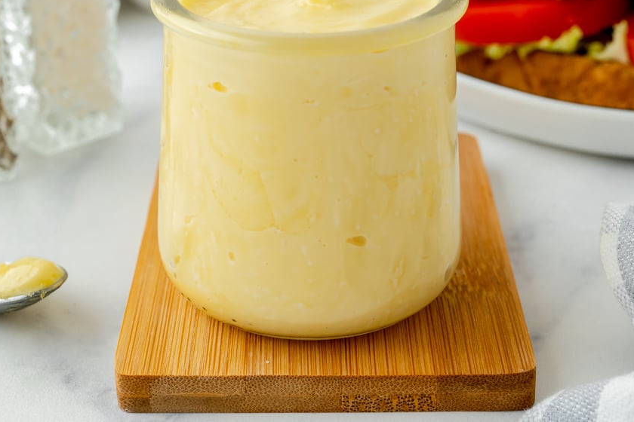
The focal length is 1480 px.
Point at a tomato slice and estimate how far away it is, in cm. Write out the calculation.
Pixel: (539, 16)
Endpoints: (455, 25), (627, 5)
Apparent span = sqrt((627 - 455)**2 + (25 - 5)**2) = 173 px
Physical span ~ 5.9 cm
Distance from the camera = focal length * physical span / apparent span = 1480 * 5.9 / 173 = 50.5 cm
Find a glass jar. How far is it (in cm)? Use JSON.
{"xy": [309, 155], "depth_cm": 35.2}
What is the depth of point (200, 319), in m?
0.379
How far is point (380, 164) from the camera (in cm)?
35.6
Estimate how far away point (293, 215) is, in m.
0.355
